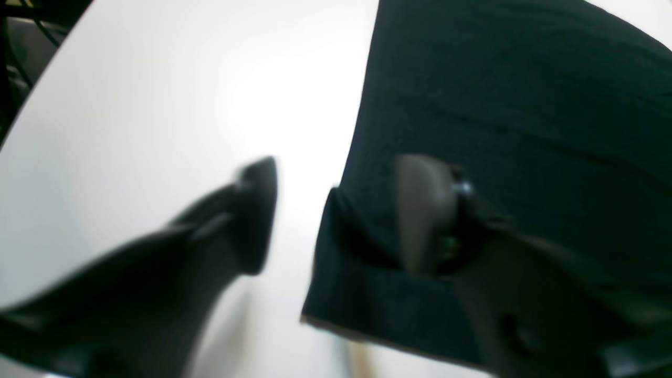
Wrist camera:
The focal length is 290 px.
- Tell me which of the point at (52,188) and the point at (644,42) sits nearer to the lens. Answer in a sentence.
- Between the point at (52,188) and the point at (644,42), the one more in the foreground is the point at (52,188).
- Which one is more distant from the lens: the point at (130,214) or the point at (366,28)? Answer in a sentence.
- Measured from the camera, the farther of the point at (130,214) and the point at (366,28) is the point at (366,28).
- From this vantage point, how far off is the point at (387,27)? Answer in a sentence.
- The distance between the lens and the point at (387,27) is 27.6 centimeters.
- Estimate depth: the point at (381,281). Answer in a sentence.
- From the viewpoint of this photo, the point at (381,281) is 20.2 centimeters away.
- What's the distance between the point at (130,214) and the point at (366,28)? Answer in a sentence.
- The distance of the point at (130,214) from the point at (366,28) is about 25.9 centimeters.
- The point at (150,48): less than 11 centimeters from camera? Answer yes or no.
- No.
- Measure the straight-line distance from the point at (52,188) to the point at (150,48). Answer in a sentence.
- The Euclidean distance from the point at (52,188) to the point at (150,48) measures 14.4 centimeters.
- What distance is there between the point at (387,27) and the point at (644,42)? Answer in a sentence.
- The Euclidean distance from the point at (387,27) to the point at (644,42) measures 26.7 centimeters.
